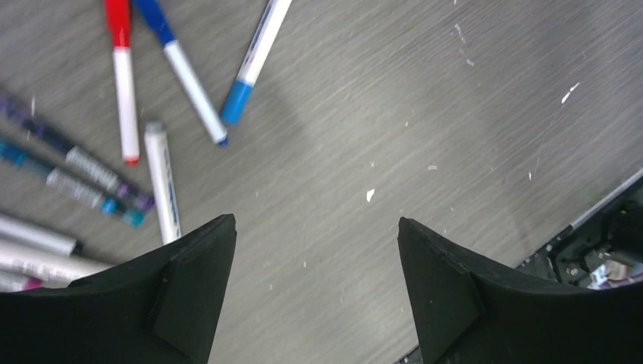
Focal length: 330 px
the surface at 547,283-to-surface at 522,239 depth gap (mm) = 291
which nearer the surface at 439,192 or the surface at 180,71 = surface at 180,71
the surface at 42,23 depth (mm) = 186
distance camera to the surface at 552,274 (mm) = 393
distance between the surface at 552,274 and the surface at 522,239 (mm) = 79
